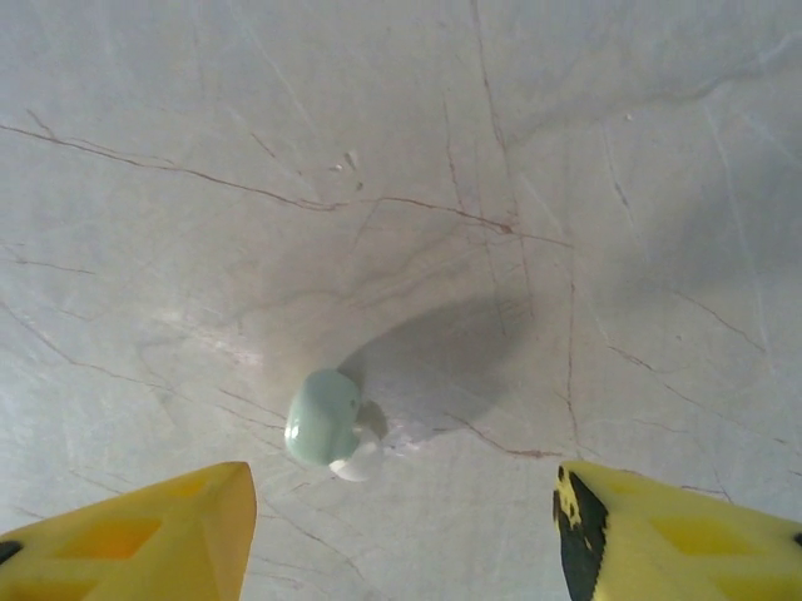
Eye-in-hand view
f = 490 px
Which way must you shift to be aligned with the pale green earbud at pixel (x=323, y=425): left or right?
Left.
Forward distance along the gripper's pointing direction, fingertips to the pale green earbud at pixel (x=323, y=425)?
About 1.7 cm.
